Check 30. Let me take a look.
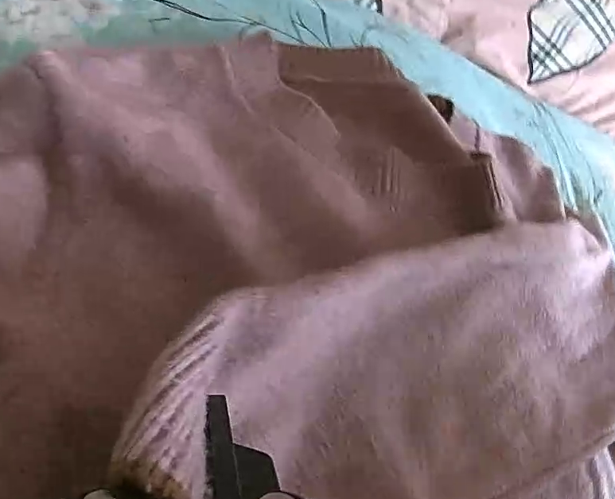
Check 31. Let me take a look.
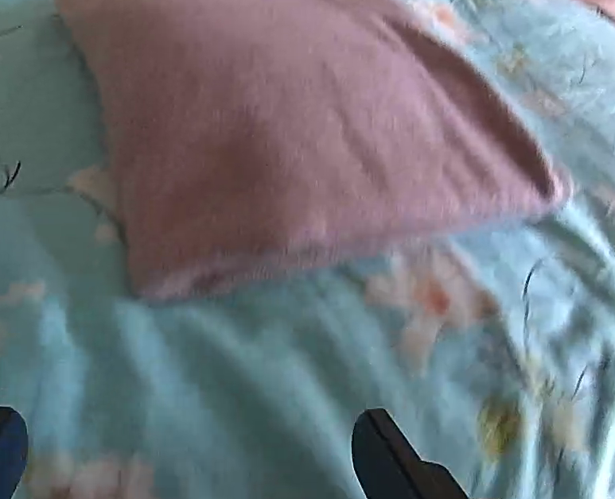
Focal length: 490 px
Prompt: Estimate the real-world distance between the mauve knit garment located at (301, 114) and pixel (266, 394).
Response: 4.3 inches.

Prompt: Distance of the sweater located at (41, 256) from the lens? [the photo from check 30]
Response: 5.7 inches.

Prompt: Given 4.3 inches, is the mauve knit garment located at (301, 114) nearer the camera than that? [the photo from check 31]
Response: No.

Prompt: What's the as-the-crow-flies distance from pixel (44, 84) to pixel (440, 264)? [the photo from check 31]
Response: 9.9 inches.

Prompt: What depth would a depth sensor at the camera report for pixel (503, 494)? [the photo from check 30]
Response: 7.7 inches.

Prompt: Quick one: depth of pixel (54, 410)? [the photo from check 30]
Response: 4.5 inches.

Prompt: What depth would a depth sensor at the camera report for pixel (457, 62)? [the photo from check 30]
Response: 15.9 inches.

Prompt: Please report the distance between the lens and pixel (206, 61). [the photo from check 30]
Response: 8.9 inches.

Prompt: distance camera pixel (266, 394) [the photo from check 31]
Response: 6.2 inches.

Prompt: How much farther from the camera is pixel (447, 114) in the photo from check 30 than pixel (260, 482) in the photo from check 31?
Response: 6.4 inches.

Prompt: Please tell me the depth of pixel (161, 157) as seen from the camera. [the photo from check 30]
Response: 7.1 inches.

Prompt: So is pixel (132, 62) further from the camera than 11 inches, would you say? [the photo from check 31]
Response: No.

